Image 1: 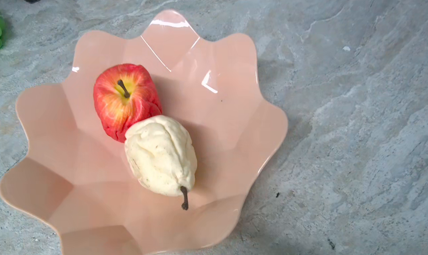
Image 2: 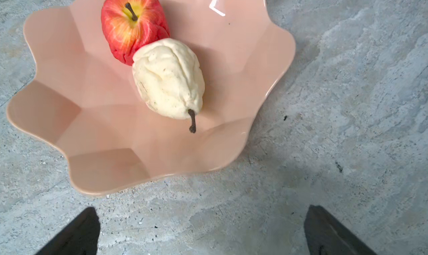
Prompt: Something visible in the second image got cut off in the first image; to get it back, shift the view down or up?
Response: down

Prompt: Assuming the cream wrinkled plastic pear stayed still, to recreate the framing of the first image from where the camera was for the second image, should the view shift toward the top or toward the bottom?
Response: toward the top

